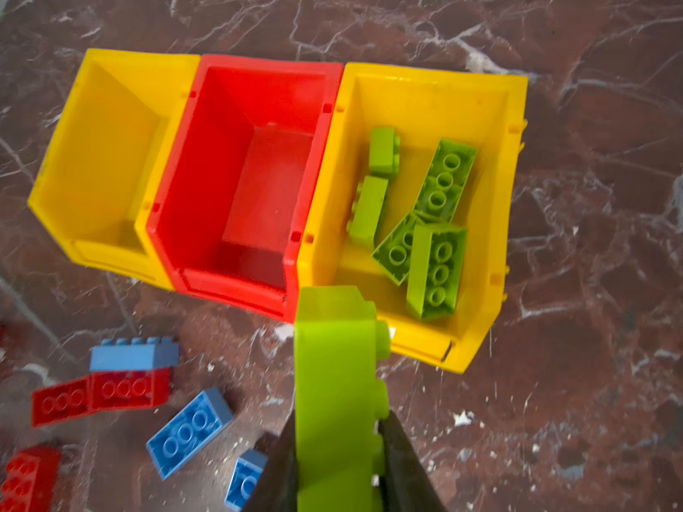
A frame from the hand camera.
d_depth(pixel (509, 240), the green-filled yellow bin at (427, 75)): 4.6 cm
dist the green lego at (335, 354) to the green-filled yellow bin at (427, 75): 19.4 cm
depth at the green lego at (335, 354): 6.7 cm
pixel (77, 452) vs pixel (599, 205) farther: pixel (77, 452)
pixel (599, 205) / pixel (614, 66) distance: 11.9 cm
closer one (pixel (614, 66), pixel (361, 321)): pixel (361, 321)
